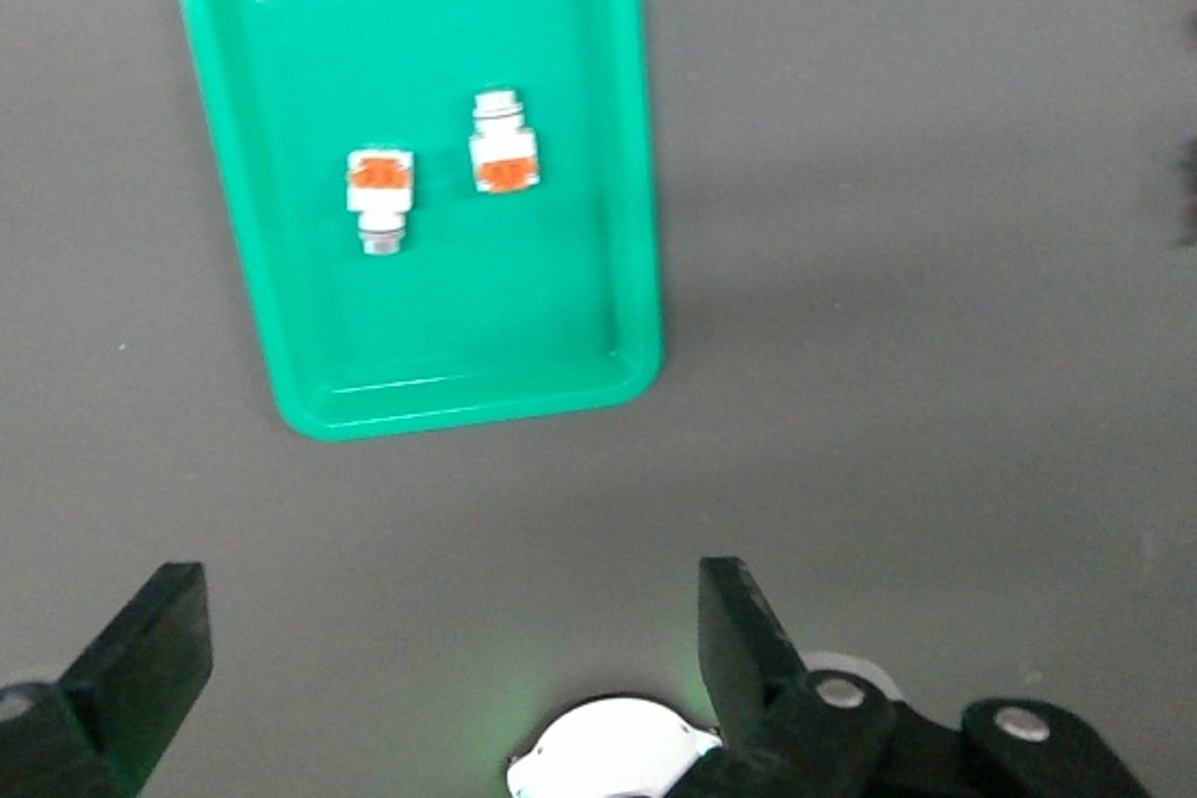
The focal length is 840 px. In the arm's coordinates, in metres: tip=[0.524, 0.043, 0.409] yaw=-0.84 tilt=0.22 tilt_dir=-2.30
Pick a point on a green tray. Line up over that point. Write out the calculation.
Green tray: at (352, 29)
Spot straight below the gripper: (477, 201)
Error right in the image ≈ -0.073 m
Error up in the image ≈ 0.111 m
Image right, in the arm's axes = (cos(yaw), sin(yaw)) = (cos(-0.84), sin(-0.84)) = (0.667, -0.745)
Image up, in the arm's axes = (-sin(yaw), cos(yaw)) = (0.745, 0.667)
Move = error right * image right + error up * image up = -0.073 * (0.667, -0.745) + 0.111 * (0.745, 0.667) = (0.034, 0.128) m
Target = tip + move = (0.524, 0.043) + (0.034, 0.128) = (0.558, 0.171) m
Distance to move = sqrt(0.034^2 + 0.128^2) = 0.132 m
Lined up before the move (within 0.02 m)? 0.132 >= 0.02, so no
